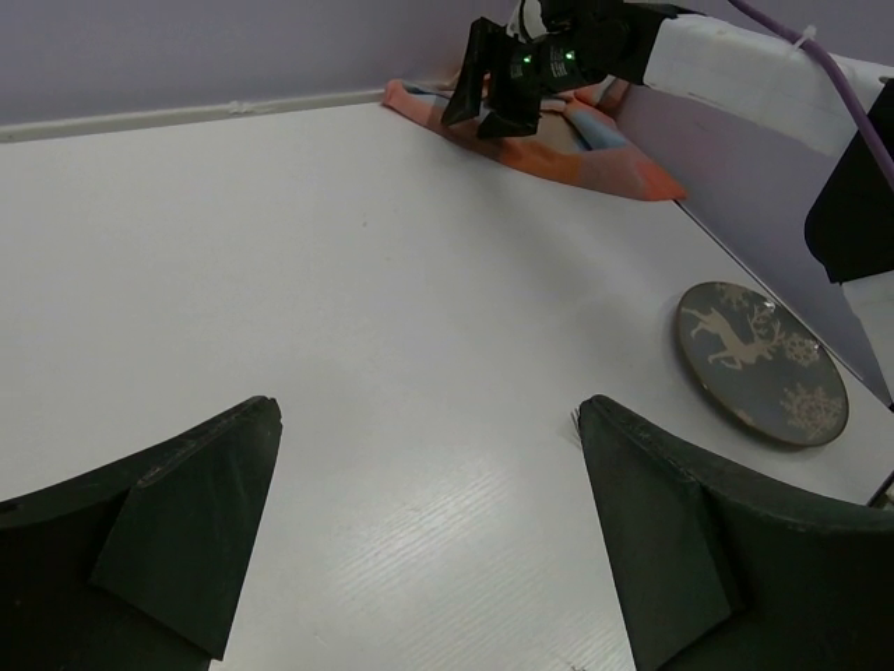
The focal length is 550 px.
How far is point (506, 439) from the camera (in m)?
0.46
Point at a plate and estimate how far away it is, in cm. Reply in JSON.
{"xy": [749, 350], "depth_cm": 60.8}
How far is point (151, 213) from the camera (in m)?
0.48
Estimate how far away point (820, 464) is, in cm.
54.7
